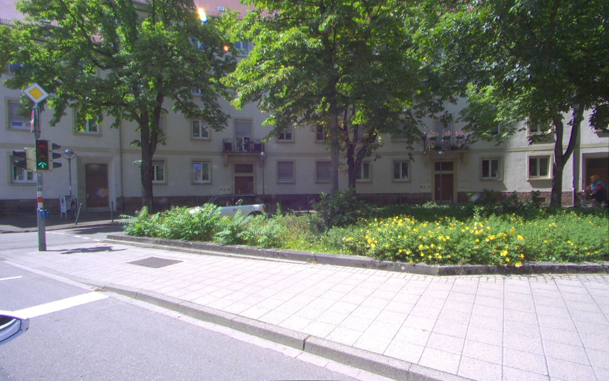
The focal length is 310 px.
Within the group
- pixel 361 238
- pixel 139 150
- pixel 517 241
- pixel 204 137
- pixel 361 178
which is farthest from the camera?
pixel 361 178

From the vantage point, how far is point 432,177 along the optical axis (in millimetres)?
23806

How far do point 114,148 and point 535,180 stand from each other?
2875cm

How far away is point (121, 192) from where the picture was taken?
20.3 metres

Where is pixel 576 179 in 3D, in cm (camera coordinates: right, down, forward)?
(1838, -109, 2106)

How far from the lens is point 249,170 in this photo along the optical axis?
23.7 m

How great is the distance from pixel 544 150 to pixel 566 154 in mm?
3611

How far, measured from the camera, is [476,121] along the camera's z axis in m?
18.6

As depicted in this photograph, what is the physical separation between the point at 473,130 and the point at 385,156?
6.51 m

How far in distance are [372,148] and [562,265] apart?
1543 cm

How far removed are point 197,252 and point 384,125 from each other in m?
6.13

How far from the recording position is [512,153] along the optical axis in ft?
73.5

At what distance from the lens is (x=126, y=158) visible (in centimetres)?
2064

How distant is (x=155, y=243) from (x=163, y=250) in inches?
29.5

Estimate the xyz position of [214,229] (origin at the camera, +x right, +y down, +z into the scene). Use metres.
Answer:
(-2.38, 0.83, 8.18)

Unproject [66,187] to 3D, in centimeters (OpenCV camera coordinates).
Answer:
(-1461, -53, 1912)

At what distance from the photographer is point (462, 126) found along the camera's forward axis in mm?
23277

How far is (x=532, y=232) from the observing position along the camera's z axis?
5348 mm

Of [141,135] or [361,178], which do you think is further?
[361,178]

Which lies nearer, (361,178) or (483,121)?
(483,121)

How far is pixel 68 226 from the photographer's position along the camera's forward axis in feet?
48.3

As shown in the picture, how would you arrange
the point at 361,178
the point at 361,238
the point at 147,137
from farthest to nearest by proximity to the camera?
the point at 361,178, the point at 147,137, the point at 361,238
